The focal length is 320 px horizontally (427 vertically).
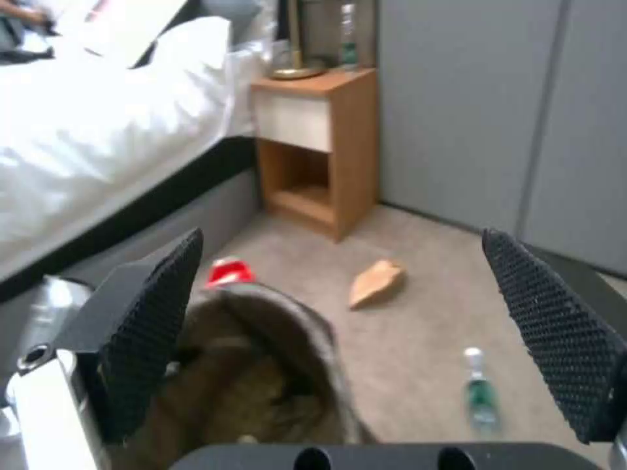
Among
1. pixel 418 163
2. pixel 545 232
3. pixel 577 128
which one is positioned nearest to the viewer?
pixel 577 128

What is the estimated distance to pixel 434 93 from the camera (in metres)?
1.122

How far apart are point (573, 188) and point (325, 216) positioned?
0.819m

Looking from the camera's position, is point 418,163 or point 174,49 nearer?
point 174,49

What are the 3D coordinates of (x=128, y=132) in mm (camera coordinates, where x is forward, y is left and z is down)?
(934, 540, -224)

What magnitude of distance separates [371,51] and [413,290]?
0.701 metres

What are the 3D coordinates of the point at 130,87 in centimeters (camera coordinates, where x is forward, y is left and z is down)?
(95.3, 54.4, -33.2)

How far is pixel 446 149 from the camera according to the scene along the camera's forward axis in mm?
1163

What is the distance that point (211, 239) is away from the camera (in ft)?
4.123

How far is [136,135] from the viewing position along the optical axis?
950 millimetres

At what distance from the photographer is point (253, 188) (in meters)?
1.397

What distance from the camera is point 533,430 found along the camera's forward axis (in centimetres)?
66.3

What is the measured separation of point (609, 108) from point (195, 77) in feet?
3.970

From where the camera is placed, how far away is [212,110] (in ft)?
3.640

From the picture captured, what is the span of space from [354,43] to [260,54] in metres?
0.382

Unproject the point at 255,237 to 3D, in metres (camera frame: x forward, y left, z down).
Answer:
(1.334, 0.235, 0.009)

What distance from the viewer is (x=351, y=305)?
980mm

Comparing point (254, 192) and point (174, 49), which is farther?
point (254, 192)

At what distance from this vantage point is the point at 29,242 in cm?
81.2

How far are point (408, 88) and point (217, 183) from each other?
778 mm

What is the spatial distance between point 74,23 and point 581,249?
208.5 cm

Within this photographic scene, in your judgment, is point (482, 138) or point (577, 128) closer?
point (577, 128)

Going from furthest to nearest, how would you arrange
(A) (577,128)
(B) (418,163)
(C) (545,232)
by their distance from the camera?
(B) (418,163) > (C) (545,232) > (A) (577,128)
